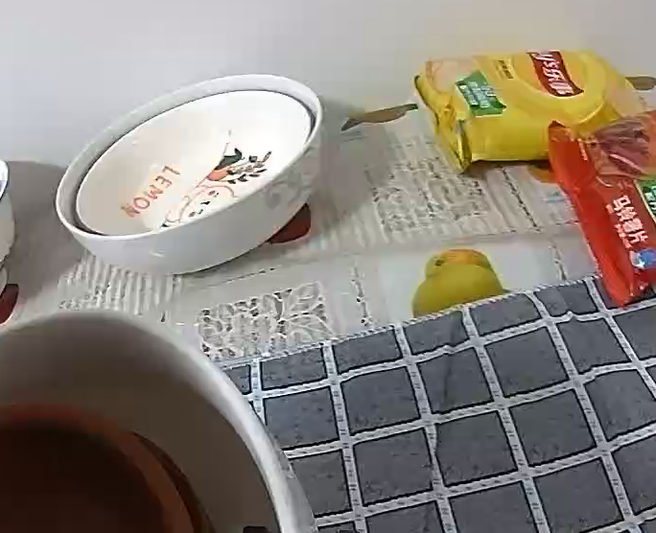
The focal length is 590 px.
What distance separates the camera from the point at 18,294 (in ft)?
1.446

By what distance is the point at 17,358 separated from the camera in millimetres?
125

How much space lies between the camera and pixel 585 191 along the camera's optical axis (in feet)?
1.089

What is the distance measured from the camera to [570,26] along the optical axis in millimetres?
485

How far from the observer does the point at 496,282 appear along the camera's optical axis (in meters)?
0.343

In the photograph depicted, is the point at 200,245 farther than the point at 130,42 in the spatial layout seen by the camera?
No

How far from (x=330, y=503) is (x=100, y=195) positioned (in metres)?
0.295

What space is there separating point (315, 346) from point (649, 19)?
0.460 m

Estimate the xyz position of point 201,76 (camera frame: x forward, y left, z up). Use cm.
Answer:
(48.1, 10.4, 16.6)

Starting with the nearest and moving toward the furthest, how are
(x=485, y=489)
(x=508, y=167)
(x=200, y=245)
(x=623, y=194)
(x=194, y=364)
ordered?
(x=194, y=364)
(x=485, y=489)
(x=623, y=194)
(x=200, y=245)
(x=508, y=167)

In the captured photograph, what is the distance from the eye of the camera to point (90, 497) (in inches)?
4.36

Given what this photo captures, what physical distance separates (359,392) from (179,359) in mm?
208

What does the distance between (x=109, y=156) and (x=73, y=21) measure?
0.123 m

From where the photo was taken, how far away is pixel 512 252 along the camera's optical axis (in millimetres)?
358

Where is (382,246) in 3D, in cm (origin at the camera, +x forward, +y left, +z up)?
(38.4, -3.5, 1.3)

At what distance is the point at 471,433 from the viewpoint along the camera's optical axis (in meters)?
0.278

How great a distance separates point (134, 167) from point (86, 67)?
0.102 meters

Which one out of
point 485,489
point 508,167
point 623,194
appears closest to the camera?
point 485,489

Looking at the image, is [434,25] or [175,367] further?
[434,25]

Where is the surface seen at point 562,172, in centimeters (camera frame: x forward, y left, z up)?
(35.1, -14.6, 6.5)

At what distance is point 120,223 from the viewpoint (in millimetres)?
427

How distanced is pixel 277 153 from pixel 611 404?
0.299 m
